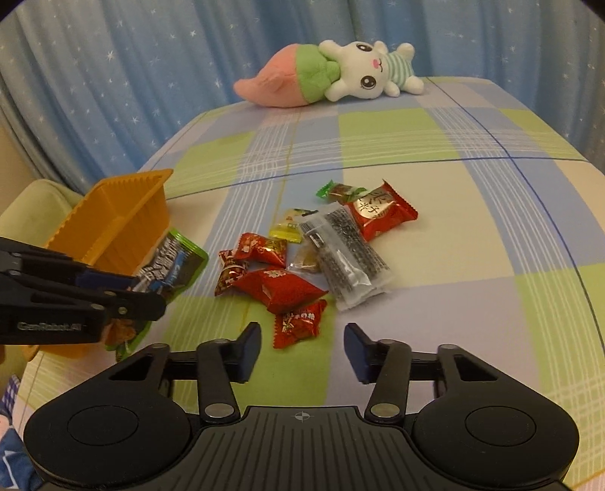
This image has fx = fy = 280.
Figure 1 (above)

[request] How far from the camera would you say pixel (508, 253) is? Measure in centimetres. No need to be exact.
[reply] 19
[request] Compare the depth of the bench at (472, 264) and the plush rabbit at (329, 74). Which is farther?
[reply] plush rabbit
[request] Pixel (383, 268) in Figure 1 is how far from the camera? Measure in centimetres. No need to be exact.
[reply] 20
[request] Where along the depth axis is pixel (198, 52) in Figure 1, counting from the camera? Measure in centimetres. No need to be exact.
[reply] 59
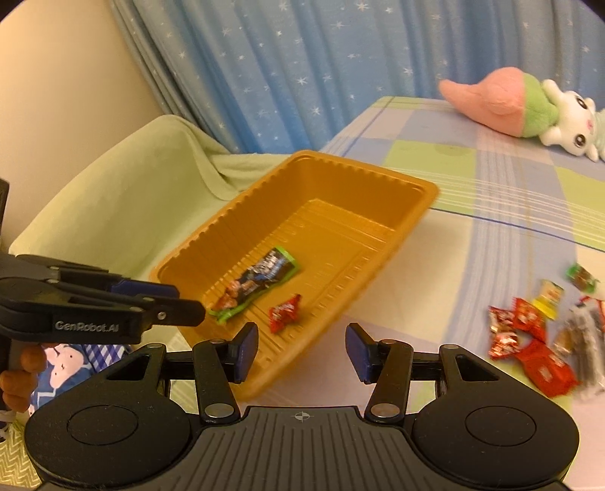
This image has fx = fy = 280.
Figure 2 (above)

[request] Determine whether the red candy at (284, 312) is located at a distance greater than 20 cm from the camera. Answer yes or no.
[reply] yes
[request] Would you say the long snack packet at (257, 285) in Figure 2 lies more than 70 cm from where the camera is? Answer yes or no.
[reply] no
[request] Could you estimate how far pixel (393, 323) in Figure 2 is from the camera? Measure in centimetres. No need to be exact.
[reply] 25
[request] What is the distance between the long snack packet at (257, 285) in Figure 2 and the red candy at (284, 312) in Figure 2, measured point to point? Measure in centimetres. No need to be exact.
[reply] 5
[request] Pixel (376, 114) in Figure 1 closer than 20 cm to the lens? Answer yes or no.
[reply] no
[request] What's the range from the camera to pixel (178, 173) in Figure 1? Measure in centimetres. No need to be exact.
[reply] 44
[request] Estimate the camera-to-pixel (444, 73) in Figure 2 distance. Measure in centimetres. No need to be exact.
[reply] 54
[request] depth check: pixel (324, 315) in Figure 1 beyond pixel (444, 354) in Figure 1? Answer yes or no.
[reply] yes
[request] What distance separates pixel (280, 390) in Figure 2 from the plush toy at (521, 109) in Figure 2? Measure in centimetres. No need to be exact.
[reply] 53
